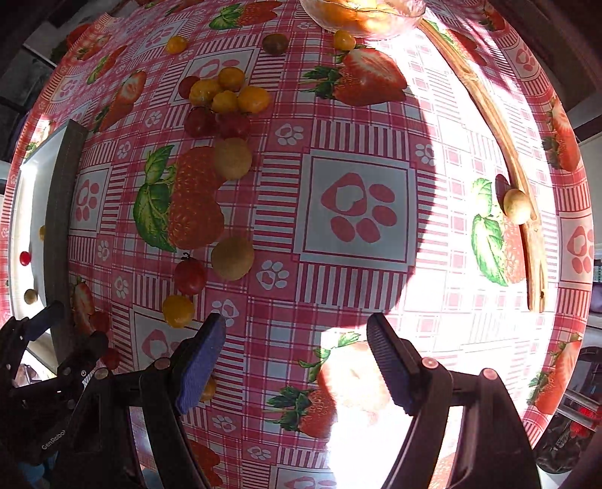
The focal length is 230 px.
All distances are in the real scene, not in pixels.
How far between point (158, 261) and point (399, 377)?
16.2 centimetres

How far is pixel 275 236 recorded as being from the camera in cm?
14.0

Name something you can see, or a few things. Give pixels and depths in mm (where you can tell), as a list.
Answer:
- glass bowl [406,14]
- longan [232,258]: 123 mm
- yellow tomato [177,311]: 129 mm
- red tomato [189,276]: 129 mm

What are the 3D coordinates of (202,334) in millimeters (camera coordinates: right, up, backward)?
(-40, -33, -90)

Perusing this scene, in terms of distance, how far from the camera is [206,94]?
0.427 feet

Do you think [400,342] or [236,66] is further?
[236,66]

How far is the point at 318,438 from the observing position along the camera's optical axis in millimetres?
134

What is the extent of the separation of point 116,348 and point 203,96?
0.222m

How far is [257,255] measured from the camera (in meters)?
0.141

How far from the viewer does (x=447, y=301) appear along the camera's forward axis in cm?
12.9

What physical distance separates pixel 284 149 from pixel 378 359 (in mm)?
135

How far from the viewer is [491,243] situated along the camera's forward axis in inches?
5.00

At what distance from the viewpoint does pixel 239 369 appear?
0.459ft

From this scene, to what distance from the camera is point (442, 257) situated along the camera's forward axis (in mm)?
131

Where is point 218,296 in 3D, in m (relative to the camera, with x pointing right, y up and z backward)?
(-0.050, -0.026, -0.142)
